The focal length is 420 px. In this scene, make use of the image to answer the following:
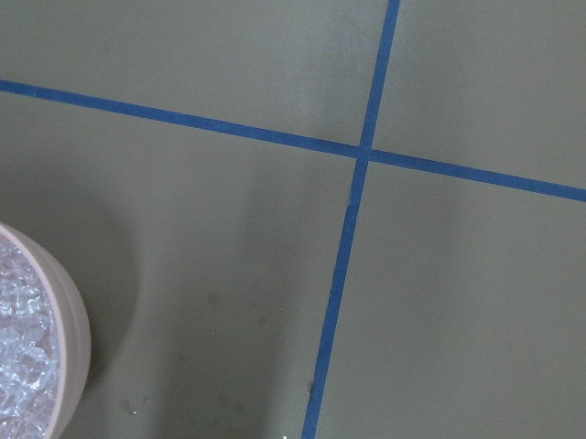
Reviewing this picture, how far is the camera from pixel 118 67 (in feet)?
1.203

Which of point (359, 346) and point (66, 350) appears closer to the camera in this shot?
point (66, 350)

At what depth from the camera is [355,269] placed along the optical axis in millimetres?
340

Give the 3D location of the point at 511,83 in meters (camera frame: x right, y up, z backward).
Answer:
(0.182, 0.113, -0.353)

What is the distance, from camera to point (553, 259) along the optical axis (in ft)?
1.101

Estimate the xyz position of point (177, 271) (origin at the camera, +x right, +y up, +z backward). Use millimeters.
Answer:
(-95, -43, -345)

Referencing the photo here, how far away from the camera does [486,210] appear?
342mm

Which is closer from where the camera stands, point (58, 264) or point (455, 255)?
point (58, 264)

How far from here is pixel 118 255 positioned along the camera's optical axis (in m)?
0.348

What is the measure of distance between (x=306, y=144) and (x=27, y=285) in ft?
0.777

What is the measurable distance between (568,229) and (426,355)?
0.152 meters

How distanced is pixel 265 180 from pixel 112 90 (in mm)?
156

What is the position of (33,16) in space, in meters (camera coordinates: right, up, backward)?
(-0.232, 0.180, -0.375)

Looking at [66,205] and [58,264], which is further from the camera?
[66,205]

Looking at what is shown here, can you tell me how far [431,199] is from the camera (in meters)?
0.344

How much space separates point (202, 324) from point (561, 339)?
282 mm

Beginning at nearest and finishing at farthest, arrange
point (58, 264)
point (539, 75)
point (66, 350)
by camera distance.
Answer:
point (66, 350) < point (58, 264) < point (539, 75)

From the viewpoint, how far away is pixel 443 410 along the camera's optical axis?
32.5 cm

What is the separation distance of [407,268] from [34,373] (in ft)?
0.938

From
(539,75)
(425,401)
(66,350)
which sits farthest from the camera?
(539,75)

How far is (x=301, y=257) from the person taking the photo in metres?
0.343

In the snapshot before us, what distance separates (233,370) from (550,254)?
0.268m

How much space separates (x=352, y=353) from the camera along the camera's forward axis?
0.333 metres
